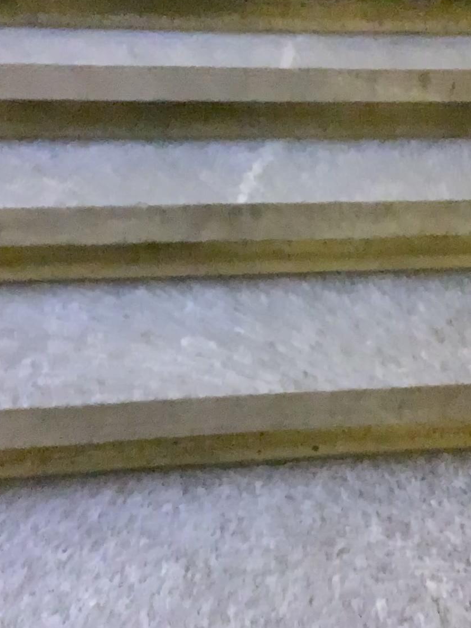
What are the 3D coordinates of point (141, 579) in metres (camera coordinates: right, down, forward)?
(-0.11, 0.32, 1.15)

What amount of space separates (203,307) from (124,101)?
0.57 metres

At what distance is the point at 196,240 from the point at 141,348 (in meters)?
0.27

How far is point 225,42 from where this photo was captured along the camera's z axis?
1818 mm

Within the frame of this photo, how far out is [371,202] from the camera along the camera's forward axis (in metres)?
1.49

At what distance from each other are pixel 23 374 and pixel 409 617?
23.4 inches

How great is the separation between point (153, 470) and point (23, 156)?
62cm

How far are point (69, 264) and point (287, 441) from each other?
481 mm

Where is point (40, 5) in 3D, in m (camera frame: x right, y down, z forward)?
(-0.44, -0.69, 1.98)

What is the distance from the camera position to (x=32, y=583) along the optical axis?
1138 millimetres

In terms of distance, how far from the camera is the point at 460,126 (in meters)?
1.79

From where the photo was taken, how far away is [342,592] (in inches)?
44.5

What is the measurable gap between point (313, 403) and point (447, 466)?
24 centimetres

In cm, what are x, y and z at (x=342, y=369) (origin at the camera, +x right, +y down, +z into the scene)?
(15, 8, 130)

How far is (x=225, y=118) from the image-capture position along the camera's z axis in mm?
1772

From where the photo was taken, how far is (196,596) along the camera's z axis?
112cm

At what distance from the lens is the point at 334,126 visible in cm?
176

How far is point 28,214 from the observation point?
4.69 ft
